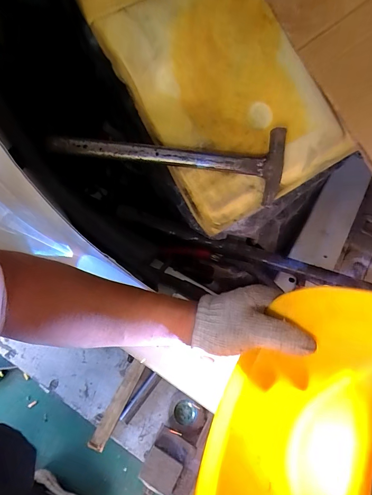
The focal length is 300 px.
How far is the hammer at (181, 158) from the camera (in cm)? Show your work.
Edge pixels: (47, 147), (285, 136)
True size across the line of sight ≈ 30.4 cm
Apparent size = √((285 - 47)² + (147 - 136)²) = 238 px
Distance = focal length · true size / apparent size = 300 · 30.4 / 238 = 38.3 cm
